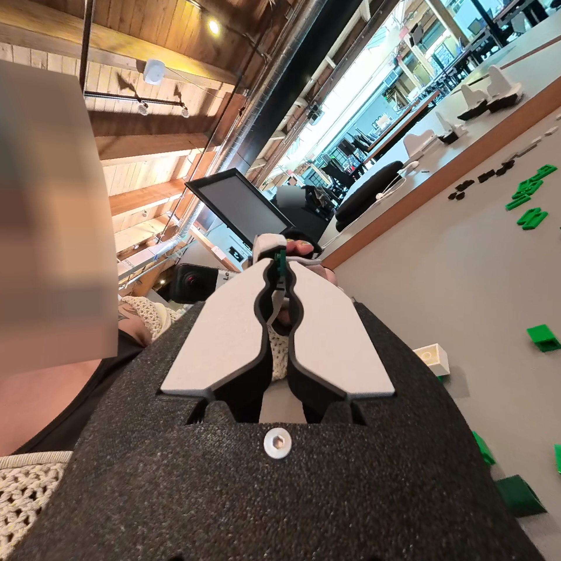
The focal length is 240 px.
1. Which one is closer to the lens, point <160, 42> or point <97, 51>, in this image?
point <97, 51>
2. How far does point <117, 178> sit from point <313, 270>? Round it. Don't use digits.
four hundred ninety centimetres
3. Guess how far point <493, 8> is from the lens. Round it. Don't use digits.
three hundred ninety-seven centimetres
